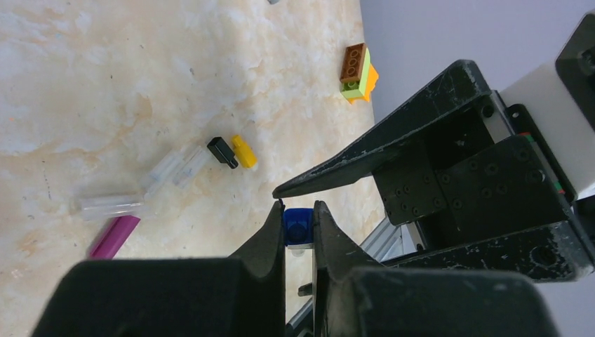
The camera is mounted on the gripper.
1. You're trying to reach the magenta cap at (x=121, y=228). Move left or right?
left
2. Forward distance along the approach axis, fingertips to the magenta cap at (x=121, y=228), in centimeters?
2.3 cm
